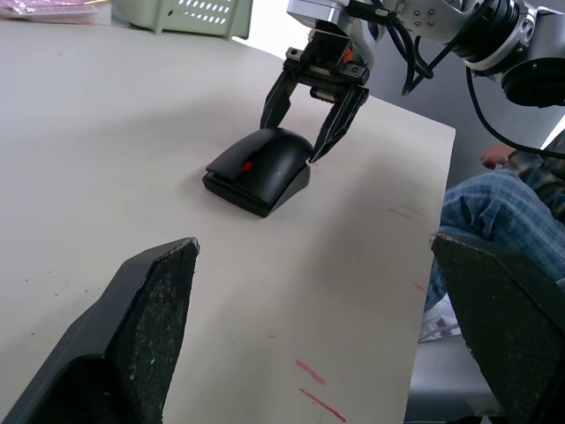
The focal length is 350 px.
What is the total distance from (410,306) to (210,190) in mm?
154

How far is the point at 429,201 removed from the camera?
0.357 metres

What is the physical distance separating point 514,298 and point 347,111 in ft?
0.780

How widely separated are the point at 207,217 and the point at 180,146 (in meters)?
0.101

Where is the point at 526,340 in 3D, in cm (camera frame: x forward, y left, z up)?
(6.5, -4.6, -2.4)

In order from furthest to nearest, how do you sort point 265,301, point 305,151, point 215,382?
point 305,151 → point 265,301 → point 215,382

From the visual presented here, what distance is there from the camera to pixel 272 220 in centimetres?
24.6

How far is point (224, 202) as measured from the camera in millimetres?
248

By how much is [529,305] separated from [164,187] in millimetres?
220

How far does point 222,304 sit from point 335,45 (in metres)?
0.217

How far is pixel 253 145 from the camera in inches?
10.49

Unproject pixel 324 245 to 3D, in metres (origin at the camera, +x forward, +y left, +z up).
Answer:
(0.240, -0.029, -0.021)

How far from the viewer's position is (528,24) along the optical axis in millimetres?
305

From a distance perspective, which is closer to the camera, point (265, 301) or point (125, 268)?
point (125, 268)

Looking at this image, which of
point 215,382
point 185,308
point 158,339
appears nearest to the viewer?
point 158,339

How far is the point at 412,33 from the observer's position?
0.290 metres

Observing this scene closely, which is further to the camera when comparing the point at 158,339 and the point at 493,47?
the point at 493,47

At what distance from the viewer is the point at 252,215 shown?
9.65 inches

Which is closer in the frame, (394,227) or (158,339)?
(158,339)

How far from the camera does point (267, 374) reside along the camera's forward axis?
148 millimetres

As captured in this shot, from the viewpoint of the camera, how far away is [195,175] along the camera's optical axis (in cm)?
26.6

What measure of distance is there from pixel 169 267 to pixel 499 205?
0.921 meters

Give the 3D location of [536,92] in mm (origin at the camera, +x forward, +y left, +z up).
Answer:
(323, -239, 115)
